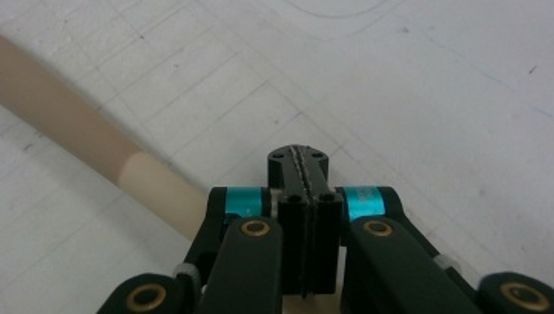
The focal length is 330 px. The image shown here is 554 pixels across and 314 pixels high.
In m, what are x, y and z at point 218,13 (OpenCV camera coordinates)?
(-0.026, -0.064, 0.147)

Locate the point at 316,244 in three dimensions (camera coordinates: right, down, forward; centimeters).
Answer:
(0.9, 2.0, 7.5)

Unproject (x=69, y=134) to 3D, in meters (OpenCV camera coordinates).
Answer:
(-0.074, -0.008, 0.115)

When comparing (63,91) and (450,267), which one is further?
(63,91)

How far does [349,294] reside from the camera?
0.233ft

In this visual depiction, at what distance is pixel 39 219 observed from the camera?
0.113 m

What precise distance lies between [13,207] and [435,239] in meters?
0.145

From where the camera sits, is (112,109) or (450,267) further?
(112,109)

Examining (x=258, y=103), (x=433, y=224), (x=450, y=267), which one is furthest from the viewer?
(x=258, y=103)

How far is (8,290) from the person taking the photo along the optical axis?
0.342ft

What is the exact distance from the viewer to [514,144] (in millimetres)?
113

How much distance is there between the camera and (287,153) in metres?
0.094

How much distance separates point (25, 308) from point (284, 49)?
129mm

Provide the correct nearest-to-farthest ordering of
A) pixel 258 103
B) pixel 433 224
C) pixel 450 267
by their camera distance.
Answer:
pixel 450 267
pixel 433 224
pixel 258 103

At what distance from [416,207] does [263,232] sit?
6.2cm

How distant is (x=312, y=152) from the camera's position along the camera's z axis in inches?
3.72

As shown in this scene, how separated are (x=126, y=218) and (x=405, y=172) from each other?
0.312ft

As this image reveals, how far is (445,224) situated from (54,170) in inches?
5.41

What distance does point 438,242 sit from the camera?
102mm

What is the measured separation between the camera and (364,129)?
4.68 inches

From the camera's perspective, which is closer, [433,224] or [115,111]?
[433,224]

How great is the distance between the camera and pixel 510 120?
0.382 feet

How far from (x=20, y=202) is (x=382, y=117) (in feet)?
0.442
